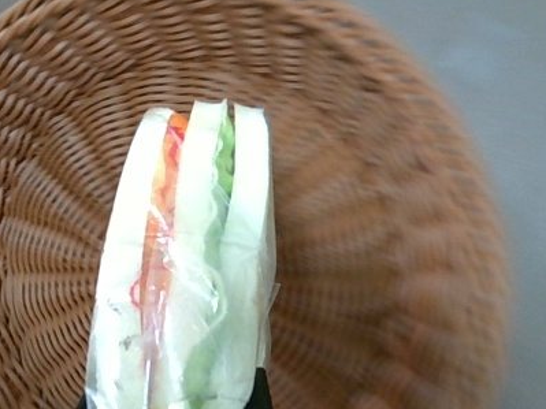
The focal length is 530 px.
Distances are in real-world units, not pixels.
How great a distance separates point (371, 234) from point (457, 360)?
69 mm

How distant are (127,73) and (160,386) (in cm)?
19.2

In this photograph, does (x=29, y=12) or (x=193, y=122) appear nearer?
(x=193, y=122)

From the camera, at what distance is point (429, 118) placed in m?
0.212

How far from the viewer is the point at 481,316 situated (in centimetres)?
21.2

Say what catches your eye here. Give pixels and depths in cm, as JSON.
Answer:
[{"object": "sandwich", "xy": [184, 302], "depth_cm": 14.7}, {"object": "reddish-brown wicker basket", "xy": [18, 140], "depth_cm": 28.0}]

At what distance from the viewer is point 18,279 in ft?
0.938

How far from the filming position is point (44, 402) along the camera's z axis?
0.283 m

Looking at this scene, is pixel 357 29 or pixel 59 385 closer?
pixel 357 29

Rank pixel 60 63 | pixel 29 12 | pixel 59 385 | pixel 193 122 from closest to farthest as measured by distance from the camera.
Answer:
pixel 193 122 < pixel 29 12 < pixel 60 63 < pixel 59 385

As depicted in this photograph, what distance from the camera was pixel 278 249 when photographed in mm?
266

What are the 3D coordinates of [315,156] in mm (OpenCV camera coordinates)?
(20, -23, 263)

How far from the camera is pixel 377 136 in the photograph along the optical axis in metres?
0.240

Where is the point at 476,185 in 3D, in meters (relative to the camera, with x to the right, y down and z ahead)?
(0.077, -0.007, 0.211)

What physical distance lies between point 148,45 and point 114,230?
0.139 meters

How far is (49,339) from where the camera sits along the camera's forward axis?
11.19 inches

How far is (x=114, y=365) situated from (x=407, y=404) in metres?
0.150

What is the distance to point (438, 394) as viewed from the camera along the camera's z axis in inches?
8.79
